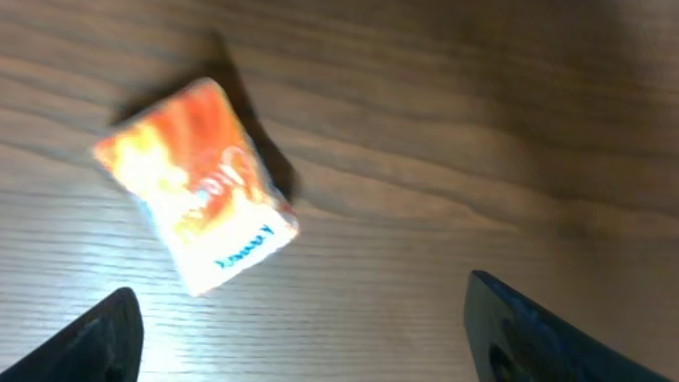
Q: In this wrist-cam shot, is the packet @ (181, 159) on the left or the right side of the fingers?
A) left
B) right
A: A) left
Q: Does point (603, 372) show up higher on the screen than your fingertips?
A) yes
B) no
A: B) no
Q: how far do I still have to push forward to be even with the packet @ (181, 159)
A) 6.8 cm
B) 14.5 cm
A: A) 6.8 cm
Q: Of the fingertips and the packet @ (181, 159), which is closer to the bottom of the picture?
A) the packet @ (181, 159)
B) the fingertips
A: B) the fingertips
